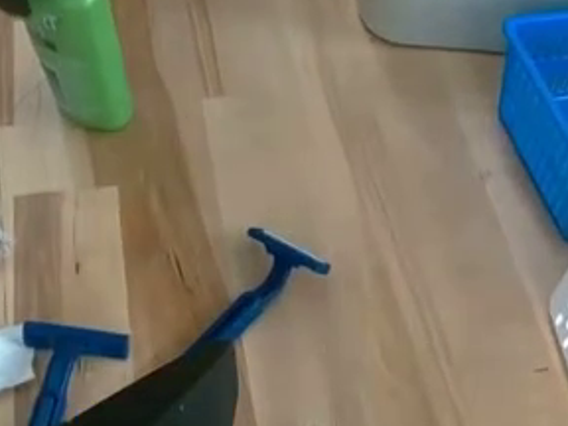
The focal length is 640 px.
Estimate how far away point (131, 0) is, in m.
0.352
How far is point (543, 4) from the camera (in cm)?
34.5
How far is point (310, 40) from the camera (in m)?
0.360
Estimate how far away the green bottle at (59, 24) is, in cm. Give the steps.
Real span: about 3.3 cm
Edge pixels: (30, 32), (110, 12)
Span in the image = sqrt((110 - 30)^2 + (32 - 12)^2) = 82 px
Distance = focal length * real span / span in the image = 640 * 3.3 / 82 = 25.8 cm
